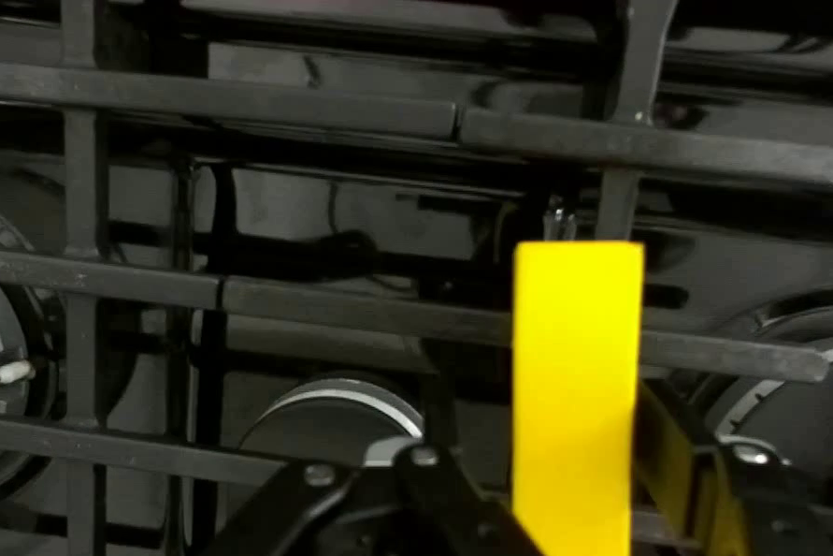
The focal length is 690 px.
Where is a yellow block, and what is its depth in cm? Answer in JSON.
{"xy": [578, 277], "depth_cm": 15.8}
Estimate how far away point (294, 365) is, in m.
0.25
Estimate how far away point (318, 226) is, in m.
0.24
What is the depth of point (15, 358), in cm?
25.6
